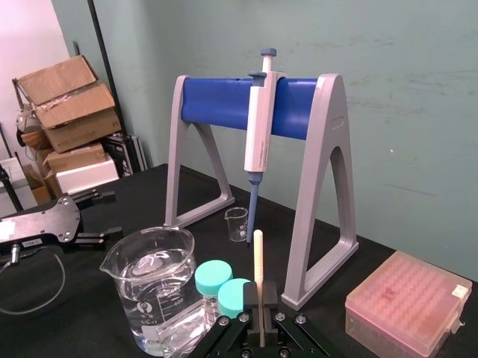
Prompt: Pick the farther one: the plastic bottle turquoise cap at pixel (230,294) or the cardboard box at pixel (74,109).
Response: the cardboard box

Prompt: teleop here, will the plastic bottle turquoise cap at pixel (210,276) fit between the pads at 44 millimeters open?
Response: yes

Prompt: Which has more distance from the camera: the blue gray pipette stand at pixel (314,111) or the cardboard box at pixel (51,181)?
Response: the cardboard box

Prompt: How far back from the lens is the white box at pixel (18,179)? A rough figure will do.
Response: 1132 millimeters

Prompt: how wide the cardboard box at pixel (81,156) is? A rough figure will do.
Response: 103 millimeters

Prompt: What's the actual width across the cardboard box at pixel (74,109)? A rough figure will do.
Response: 387 millimeters

